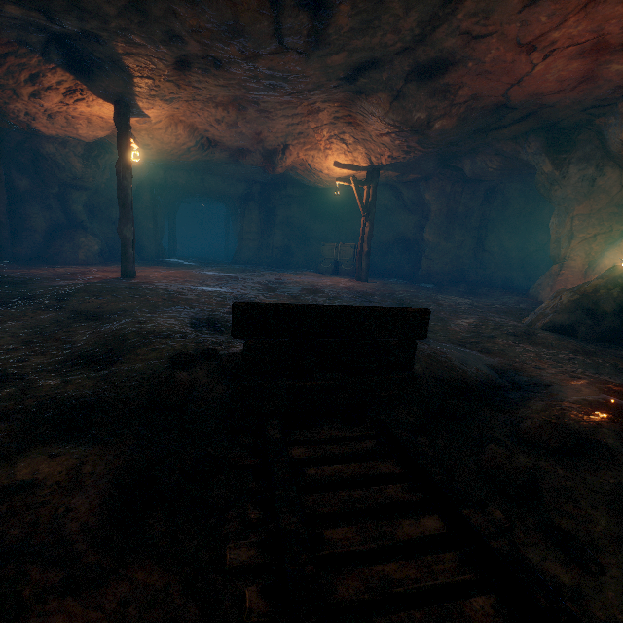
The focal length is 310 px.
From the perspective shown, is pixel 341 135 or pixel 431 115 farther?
pixel 341 135

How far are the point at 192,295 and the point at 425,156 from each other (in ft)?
33.4

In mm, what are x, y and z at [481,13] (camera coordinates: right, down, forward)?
(2663, -4677, 4883)

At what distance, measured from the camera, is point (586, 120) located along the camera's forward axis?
8352mm

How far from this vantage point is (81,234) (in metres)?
12.9

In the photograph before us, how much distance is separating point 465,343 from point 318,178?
40.5 feet

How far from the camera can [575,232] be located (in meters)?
9.20

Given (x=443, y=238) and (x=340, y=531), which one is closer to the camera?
(x=340, y=531)

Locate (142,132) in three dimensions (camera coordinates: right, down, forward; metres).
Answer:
(-6.23, -6.59, 11.48)

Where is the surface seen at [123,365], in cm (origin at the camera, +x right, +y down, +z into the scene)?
(-154, 44, 254)

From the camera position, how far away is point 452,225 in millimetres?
14859

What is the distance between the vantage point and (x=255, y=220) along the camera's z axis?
1983cm

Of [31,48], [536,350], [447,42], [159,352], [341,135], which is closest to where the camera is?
[159,352]

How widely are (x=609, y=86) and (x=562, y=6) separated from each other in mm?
3838

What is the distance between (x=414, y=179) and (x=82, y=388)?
15.3 meters

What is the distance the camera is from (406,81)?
680cm

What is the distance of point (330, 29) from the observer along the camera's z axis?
526cm

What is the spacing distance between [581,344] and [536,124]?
7479 mm

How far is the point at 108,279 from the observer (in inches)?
335

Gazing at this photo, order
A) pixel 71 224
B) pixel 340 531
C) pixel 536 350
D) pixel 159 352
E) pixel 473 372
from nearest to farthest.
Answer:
pixel 340 531, pixel 159 352, pixel 473 372, pixel 536 350, pixel 71 224

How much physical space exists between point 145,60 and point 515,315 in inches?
391

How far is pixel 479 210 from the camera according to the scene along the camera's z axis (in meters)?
15.2
